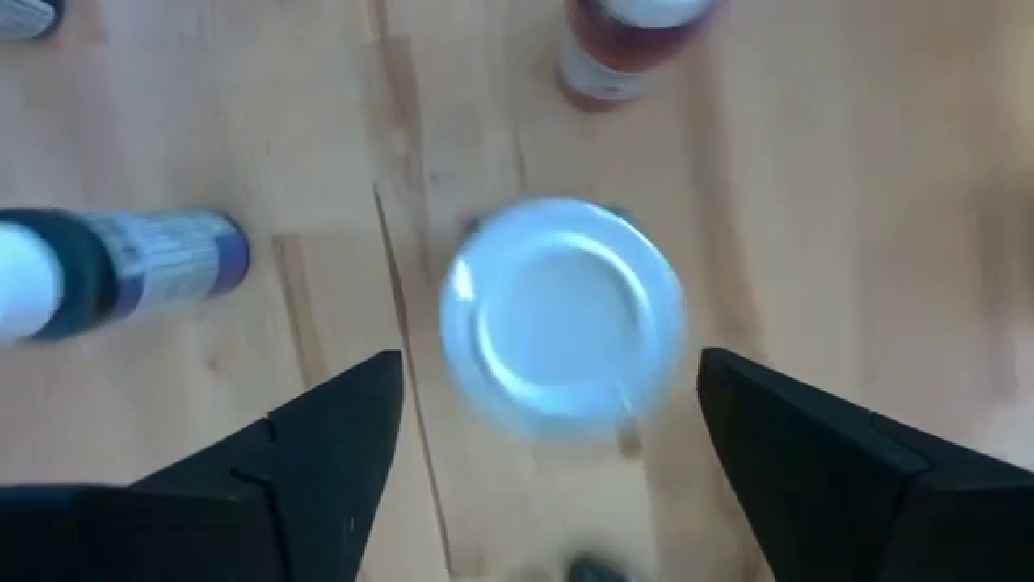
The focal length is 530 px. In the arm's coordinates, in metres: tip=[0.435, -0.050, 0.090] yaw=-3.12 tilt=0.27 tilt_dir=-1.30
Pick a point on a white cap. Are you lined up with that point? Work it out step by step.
White cap: pixel (29, 267)
Spot straight below the gripper: (565, 379)
Offset right in the image ≈ -0.121 m
Offset up in the image ≈ 0.023 m
Image right, in the arm's axes = (cos(yaw), sin(yaw)) = (cos(-3.12), sin(-3.12)) = (-1.000, -0.022)
Image up, in the arm's axes = (-sin(yaw), cos(yaw)) = (0.022, -1.000)
Move = offset right · image right + offset up · image up = -0.121 · (-1.000, -0.022) + 0.023 · (0.022, -1.000) = (0.122, -0.020) m
Goal = tip + move = (0.435, -0.050) + (0.122, -0.020) = (0.557, -0.070) m
Length of the move = √(0.122² + (-0.020)²) = 0.124 m
Lined up (within 0.02 m)? 0.124 ≥ 0.02, so no
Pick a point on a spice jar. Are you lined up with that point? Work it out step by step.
Spice jar: pixel (626, 34)
Spot straight below the gripper: (565, 379)
Offset right in the image ≈ 0.013 m
Offset up in the image ≈ 0.075 m
Image right, in the arm's axes = (cos(yaw), sin(yaw)) = (cos(-3.12), sin(-3.12)) = (-1.000, -0.022)
Image up, in the arm's axes = (-sin(yaw), cos(yaw)) = (0.022, -1.000)
Move = offset right · image right + offset up · image up = 0.013 · (-1.000, -0.022) + 0.075 · (0.022, -1.000) = (-0.011, -0.075) m
Goal = tip + move = (0.435, -0.050) + (-0.011, -0.075) = (0.424, -0.125) m
Length of the move = √((-0.011)² + (-0.075)²) = 0.076 m
Lined up (within 0.02 m)? 0.076 ≥ 0.02, so no
